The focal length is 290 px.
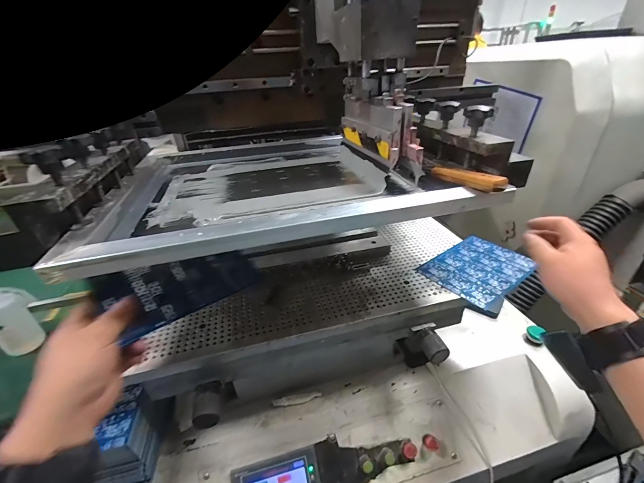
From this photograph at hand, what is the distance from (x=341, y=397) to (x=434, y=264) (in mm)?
302

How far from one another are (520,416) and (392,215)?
1.774 ft

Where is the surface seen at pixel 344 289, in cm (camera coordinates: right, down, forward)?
(3.8, 8.3, 50.5)

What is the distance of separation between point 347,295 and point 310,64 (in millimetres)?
455

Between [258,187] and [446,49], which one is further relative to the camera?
[446,49]

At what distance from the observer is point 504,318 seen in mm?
675

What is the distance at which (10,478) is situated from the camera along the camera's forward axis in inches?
8.78

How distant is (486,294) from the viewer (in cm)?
47.7

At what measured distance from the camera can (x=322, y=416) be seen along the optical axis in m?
0.52

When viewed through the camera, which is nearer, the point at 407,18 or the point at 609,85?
the point at 407,18

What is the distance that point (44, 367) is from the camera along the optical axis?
0.27 metres

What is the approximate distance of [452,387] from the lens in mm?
557

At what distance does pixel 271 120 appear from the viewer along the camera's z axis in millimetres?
678

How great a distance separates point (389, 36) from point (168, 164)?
477mm

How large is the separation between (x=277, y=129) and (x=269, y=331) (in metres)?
0.47

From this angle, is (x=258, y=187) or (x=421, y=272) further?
(x=421, y=272)

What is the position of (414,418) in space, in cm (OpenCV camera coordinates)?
(16.9, 32.5, 53.6)

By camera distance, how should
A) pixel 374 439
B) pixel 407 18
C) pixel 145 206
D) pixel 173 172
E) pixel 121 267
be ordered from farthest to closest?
pixel 173 172
pixel 374 439
pixel 145 206
pixel 407 18
pixel 121 267

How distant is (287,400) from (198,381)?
0.18 meters

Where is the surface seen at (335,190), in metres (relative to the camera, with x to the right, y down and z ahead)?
(0.020, -0.076, 0.437)

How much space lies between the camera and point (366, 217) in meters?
0.33

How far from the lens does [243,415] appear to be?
1.731 feet

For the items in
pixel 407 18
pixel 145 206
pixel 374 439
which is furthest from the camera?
pixel 374 439
